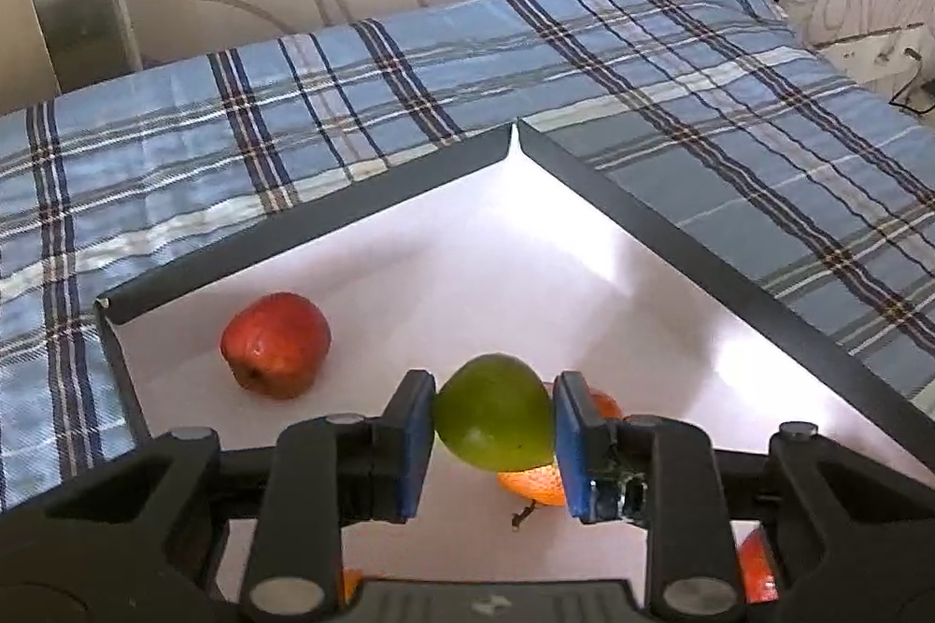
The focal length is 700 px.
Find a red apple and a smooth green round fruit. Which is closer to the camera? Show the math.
Red apple: pixel (274, 343), depth ~ 20.5 cm
Smooth green round fruit: pixel (493, 425), depth ~ 13.3 cm
Comparison: 13.3 < 20.5
Closer to the camera: smooth green round fruit
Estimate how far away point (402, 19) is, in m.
0.402
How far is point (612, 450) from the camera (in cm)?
10.5
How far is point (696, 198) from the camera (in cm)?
30.3
